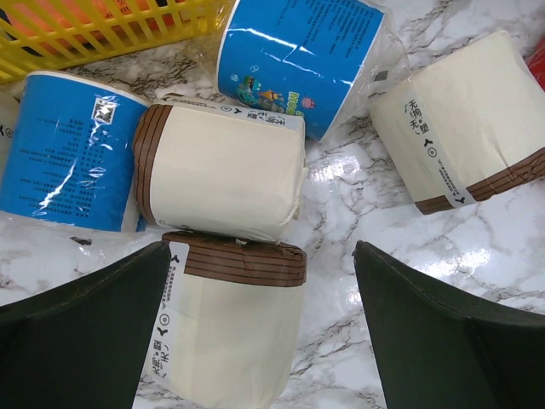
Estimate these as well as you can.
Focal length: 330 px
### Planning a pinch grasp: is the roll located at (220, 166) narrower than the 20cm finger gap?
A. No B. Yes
B. Yes

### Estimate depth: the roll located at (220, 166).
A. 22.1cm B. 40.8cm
A. 22.1cm

